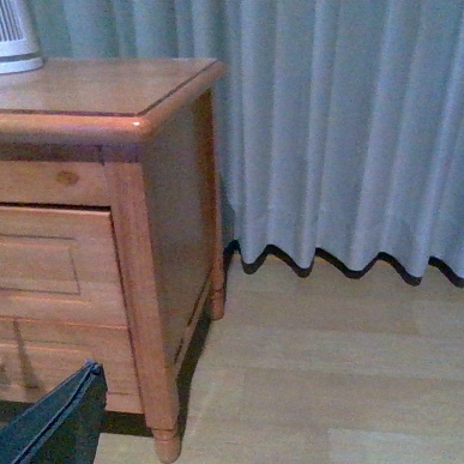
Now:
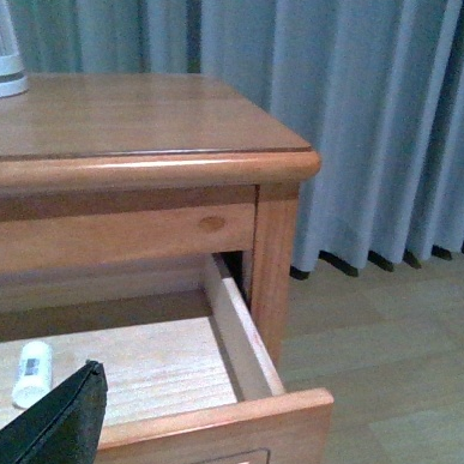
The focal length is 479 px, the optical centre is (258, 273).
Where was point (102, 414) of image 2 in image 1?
on the gripper
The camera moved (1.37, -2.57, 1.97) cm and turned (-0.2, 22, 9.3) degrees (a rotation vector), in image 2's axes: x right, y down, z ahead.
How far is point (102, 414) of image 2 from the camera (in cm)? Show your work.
Match in image 1: it moves with the camera, so can't triangulate
Depth ≈ 10.1 cm
